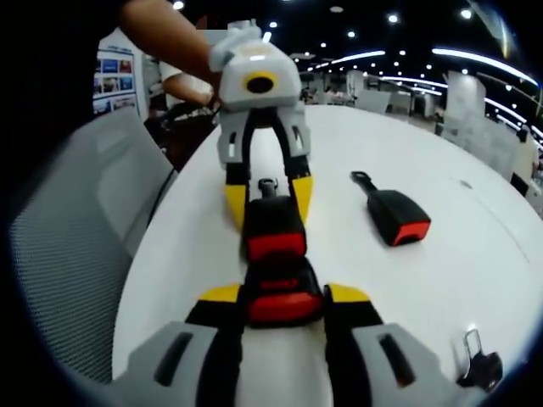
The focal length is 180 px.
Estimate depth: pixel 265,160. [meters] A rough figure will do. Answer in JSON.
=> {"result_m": 0.33}
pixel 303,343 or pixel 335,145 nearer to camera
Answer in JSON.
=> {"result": "pixel 303,343"}
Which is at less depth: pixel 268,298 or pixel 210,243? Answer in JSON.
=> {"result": "pixel 268,298"}
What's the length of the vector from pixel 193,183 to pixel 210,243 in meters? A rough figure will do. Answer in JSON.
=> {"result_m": 0.16}
